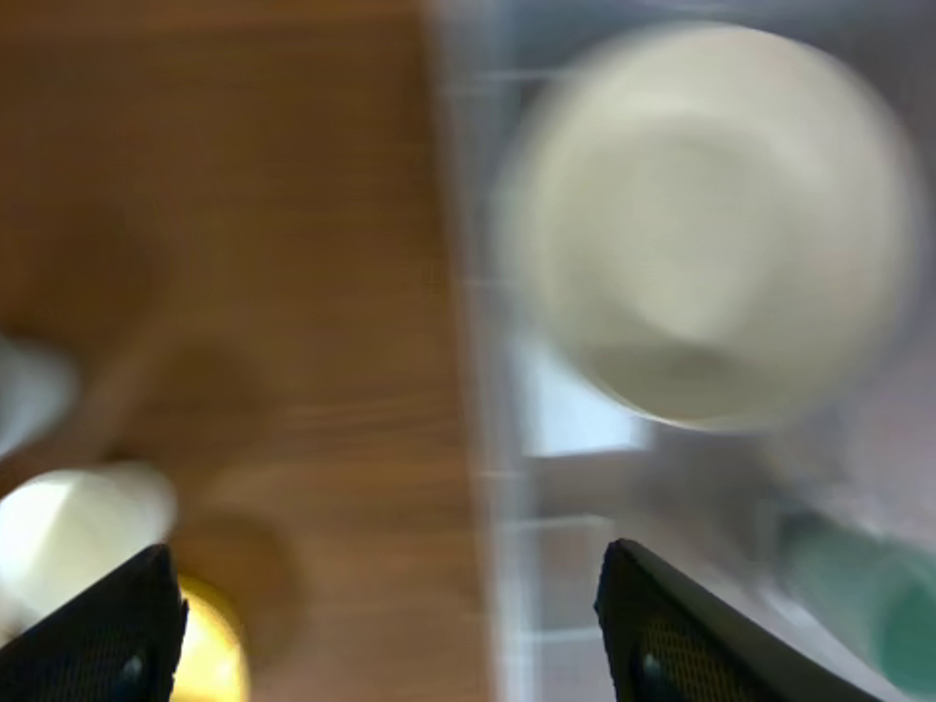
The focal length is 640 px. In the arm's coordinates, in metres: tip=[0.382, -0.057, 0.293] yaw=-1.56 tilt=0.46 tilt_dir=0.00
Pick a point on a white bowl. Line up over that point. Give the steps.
White bowl: pixel (714, 203)
Where the gripper would land: (391, 409)
Offset right in the picture ~ 0.188 m
Offset up in the picture ~ 0.126 m
Picture right, in the arm's axes = (cos(yaw), sin(yaw)) = (cos(-1.56), sin(-1.56)) = (0.011, -1.000)
Picture up, in the arm's axes = (-sin(yaw), cos(yaw)) = (1.000, 0.011)
Move = offset right * picture right + offset up * picture up = 0.188 * (0.011, -1.000) + 0.126 * (1.000, 0.011) = (0.128, -0.187) m
New position = tip + move = (0.382, -0.057) + (0.128, -0.187) = (0.510, -0.244) m
Length of the move = sqrt(0.128**2 + (-0.187)**2) = 0.227 m
Lined up already (within 0.02 m)? 0.227 >= 0.02, so no
